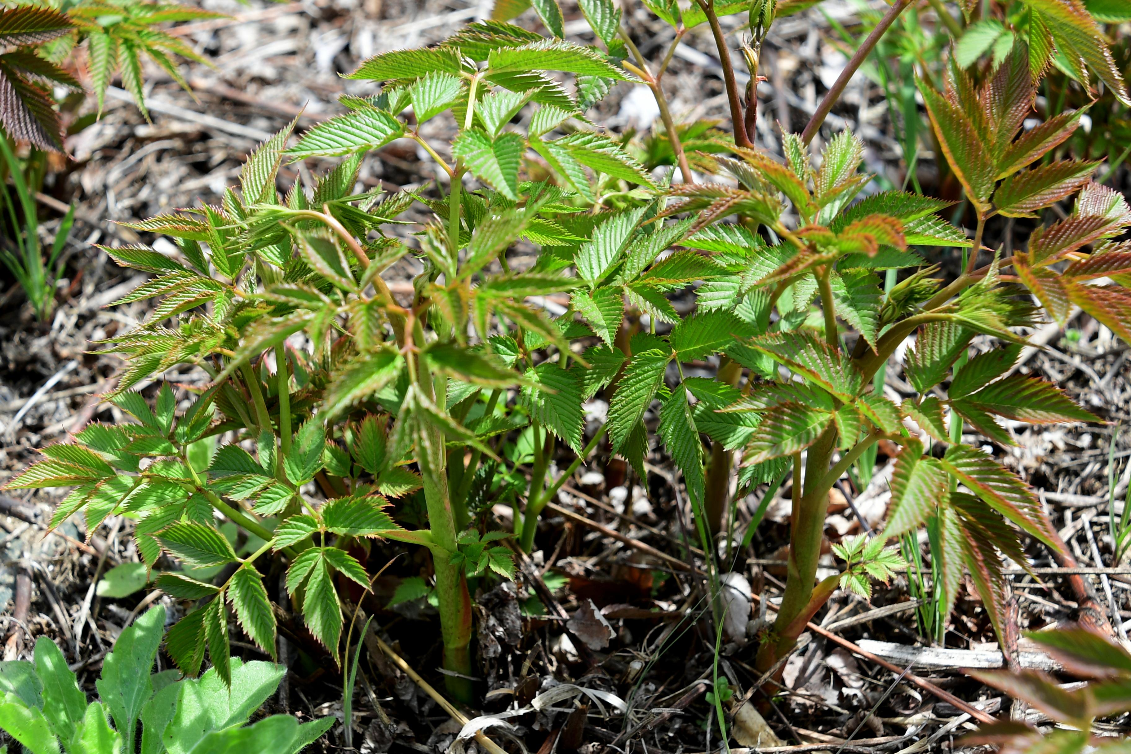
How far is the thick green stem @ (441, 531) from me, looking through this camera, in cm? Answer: 49.5 cm.
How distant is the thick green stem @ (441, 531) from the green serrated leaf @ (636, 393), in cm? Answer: 10.0 cm.
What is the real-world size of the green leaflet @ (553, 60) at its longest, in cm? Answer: 5.9 cm.
